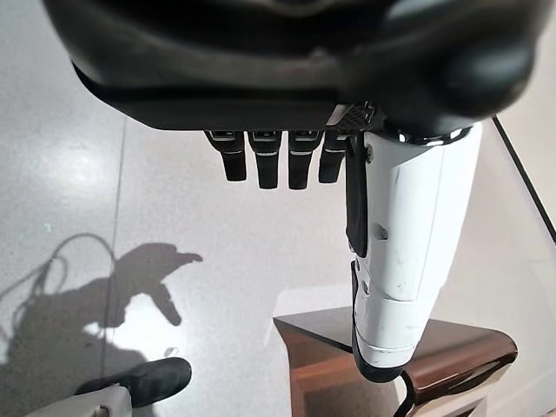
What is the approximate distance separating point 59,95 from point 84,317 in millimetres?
445

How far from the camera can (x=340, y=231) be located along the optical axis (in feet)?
2.381

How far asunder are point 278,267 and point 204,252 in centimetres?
16.3

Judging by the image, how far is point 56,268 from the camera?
47.3 centimetres

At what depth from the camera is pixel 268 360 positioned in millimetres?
543

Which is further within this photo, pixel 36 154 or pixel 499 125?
pixel 499 125

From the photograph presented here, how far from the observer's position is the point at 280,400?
524 millimetres

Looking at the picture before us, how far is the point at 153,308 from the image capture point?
0.505 metres

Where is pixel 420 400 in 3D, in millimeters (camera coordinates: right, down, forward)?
(151, 219, 314)

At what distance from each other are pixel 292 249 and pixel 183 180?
0.289 metres

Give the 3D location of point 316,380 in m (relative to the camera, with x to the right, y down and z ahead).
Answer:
(0.062, 0.352, 0.563)

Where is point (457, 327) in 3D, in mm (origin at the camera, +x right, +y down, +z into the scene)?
(285, 205, 468)

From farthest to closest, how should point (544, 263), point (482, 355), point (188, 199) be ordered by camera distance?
point (544, 263) → point (188, 199) → point (482, 355)

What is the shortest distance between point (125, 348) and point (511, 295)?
42.14 inches

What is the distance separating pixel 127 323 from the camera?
48.2 cm

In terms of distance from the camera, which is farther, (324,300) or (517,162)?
(517,162)

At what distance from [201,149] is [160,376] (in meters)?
0.451

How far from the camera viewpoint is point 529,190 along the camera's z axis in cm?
119.0

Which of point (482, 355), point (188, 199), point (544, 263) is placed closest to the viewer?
point (482, 355)

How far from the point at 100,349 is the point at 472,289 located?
3.055 feet

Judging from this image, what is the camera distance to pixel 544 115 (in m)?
1.186

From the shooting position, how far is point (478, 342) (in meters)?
0.415
